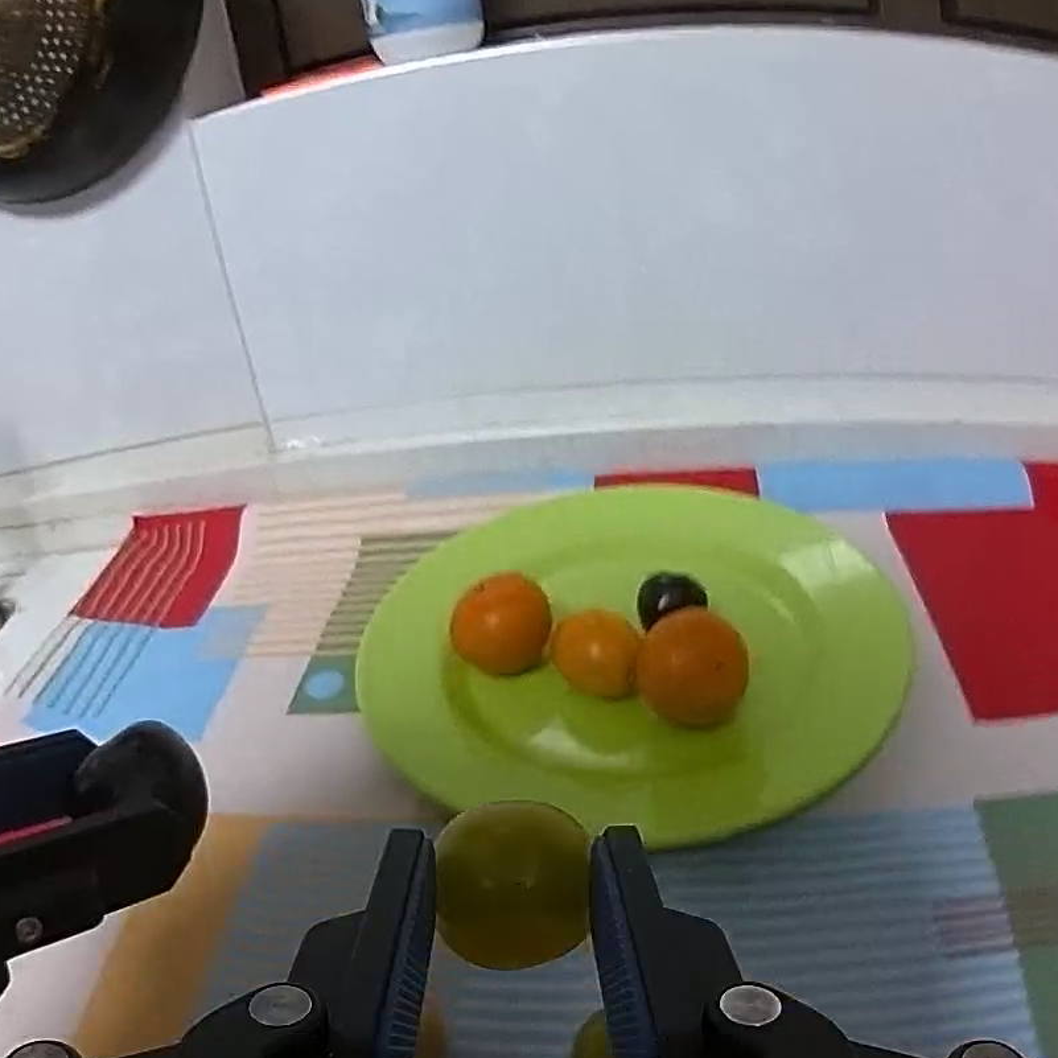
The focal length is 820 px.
- how wide would u say the yellow fruit at (591, 645) is
Measure in centimeters.
- 3.2 centimeters.
- To grasp the orange at (694, 657), what opening width is needed? Measure in centimeters.
- 3.8 centimeters.
- How do the yellow-green fruit at (510, 865) and the yellow fruit at (591, 645) compare, which is closer to the camera?
- The yellow-green fruit.
